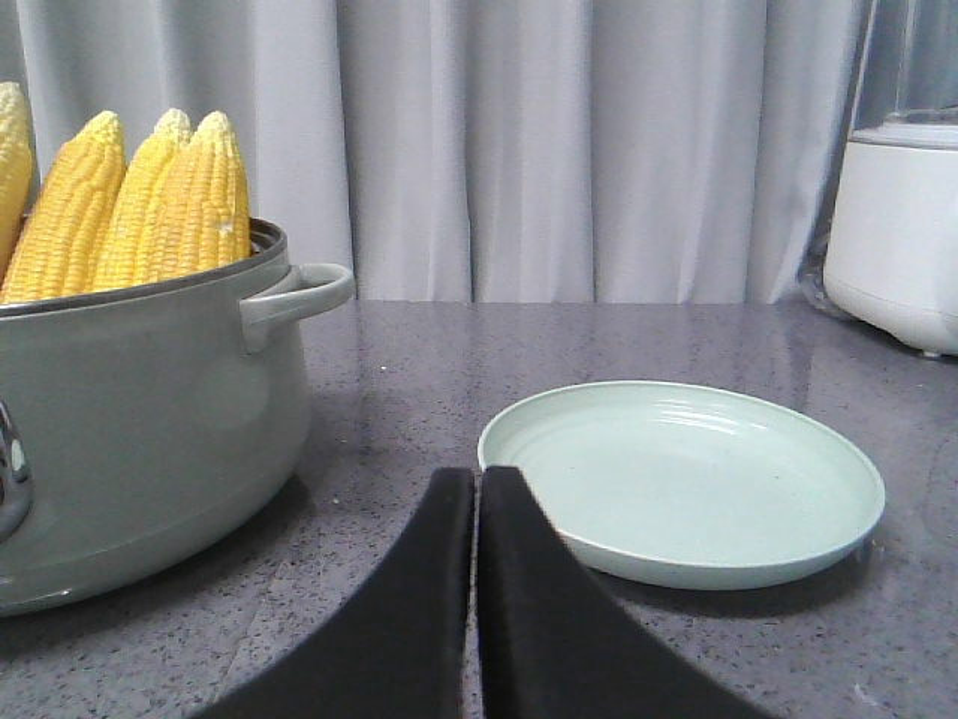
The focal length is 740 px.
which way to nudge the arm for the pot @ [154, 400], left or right left
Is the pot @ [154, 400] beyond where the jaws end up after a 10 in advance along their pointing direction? no
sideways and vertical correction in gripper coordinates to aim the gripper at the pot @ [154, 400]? 4.9 in to the left; 2.2 in down
